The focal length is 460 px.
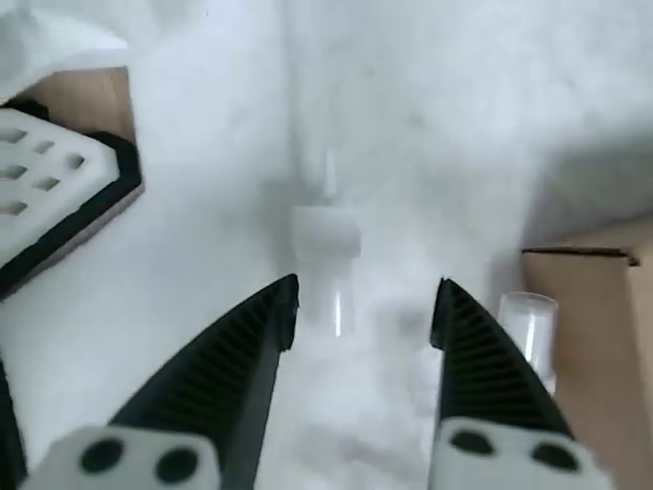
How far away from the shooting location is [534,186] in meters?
0.187

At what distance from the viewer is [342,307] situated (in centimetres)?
17.5

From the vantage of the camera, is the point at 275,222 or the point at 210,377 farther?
the point at 275,222

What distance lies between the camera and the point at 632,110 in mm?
194

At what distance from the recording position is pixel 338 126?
0.579 ft

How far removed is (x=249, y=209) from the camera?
0.563 ft

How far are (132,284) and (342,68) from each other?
0.367ft

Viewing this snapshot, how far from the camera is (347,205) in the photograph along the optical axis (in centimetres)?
17.6

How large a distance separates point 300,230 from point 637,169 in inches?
5.67

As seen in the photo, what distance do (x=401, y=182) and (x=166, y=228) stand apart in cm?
9.0

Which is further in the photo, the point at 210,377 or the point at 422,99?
the point at 422,99

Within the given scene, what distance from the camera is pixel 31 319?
0.161m

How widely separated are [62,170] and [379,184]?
0.356 ft

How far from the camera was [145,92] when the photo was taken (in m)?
0.167

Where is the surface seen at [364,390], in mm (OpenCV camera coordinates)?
(11, 55, 175)

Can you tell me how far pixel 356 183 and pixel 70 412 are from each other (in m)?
0.132

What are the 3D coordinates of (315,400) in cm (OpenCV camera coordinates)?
(-0.8, 5.8, 17.3)

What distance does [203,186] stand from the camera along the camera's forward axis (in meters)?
0.169

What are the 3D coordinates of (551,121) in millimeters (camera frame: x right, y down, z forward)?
(88, -50, 189)

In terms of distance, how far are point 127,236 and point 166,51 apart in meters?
0.069

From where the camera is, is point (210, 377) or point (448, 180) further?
point (448, 180)
